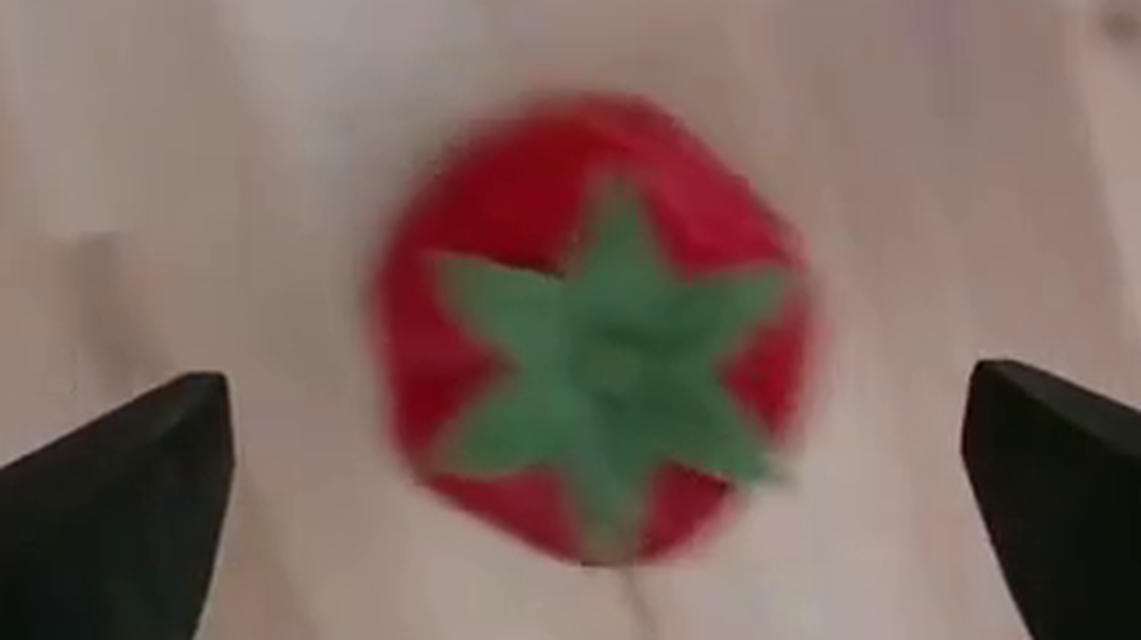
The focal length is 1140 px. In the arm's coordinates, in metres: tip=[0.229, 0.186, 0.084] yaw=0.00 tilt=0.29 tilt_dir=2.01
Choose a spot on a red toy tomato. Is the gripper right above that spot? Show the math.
Red toy tomato: pixel (596, 330)
Where the gripper would land: (638, 365)
Error right in the image ≈ -0.005 m
Error up in the image ≈ 0.004 m
Image right, in the arm's axes = (cos(yaw), sin(yaw)) = (cos(0.00), sin(0.00)) = (1.000, 0.000)
Image up, in the arm's axes = (-sin(yaw), cos(yaw)) = (0.000, 1.000)
Move = error right × image right + error up × image up = -0.005 × (1.000, 0.000) + 0.004 × (0.000, 1.000) = (-0.005, 0.004) m
Goal = tip + move = (0.229, 0.186) + (-0.005, 0.004) = (0.224, 0.190) m
Distance to move = √((-0.005)² + 0.004²) = 0.006 m
Lined up (within 0.02 m)? 0.006 < 0.02, so yes
